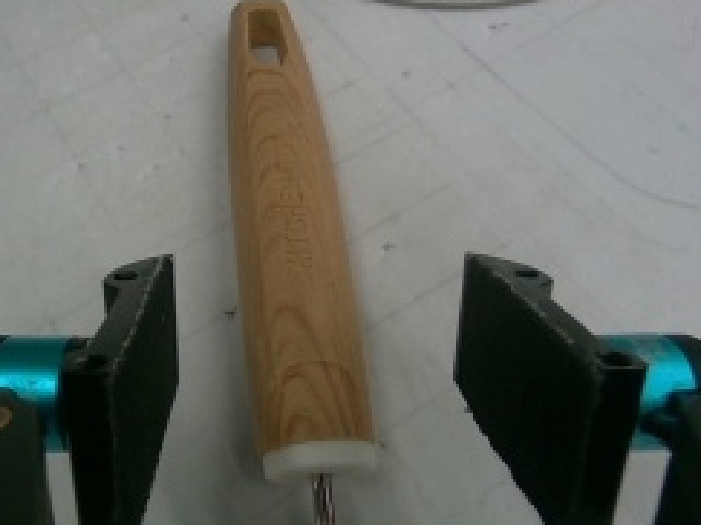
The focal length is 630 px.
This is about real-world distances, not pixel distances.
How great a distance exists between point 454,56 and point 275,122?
6.1 centimetres

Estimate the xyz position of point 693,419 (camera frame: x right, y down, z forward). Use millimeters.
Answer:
(34, 16, 68)

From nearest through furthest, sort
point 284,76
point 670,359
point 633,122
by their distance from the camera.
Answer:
point 670,359 < point 284,76 < point 633,122

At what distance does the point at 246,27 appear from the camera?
15.9 cm

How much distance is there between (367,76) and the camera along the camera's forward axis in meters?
0.17

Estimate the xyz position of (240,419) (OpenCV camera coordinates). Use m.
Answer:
(-0.023, 0.032, 0.125)

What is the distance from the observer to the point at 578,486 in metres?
0.07

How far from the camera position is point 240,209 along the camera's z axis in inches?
5.25

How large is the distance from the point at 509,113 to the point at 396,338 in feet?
0.23

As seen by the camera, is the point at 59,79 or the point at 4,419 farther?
the point at 59,79

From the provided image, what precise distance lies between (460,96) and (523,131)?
0.060 ft

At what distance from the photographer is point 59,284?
135mm

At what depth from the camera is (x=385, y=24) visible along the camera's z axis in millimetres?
179

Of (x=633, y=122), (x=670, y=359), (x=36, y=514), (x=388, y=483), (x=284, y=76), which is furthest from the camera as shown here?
(x=633, y=122)

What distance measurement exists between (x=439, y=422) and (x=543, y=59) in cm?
10.3

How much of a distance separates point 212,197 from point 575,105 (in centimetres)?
9.5

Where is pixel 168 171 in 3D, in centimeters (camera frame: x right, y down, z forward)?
(-4.5, -2.3, 15.1)

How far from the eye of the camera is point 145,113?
0.522ft

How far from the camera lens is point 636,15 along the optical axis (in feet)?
0.61

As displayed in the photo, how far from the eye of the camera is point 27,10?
174 millimetres

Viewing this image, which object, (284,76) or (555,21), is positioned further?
(555,21)

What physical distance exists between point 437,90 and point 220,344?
0.288 feet

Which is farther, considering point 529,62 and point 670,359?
point 529,62
